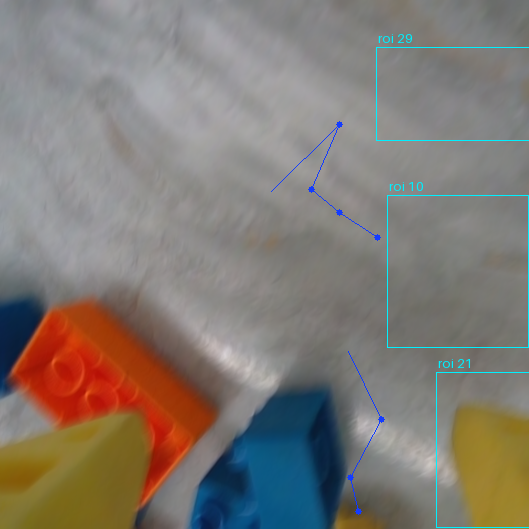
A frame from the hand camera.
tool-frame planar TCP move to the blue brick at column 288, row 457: 0.3 centimeters left; 2.2 centimeters down
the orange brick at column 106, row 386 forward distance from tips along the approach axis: 3.9 centimeters
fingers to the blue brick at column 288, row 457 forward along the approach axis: 1.1 centimeters
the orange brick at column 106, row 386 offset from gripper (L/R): 6.2 centimeters left
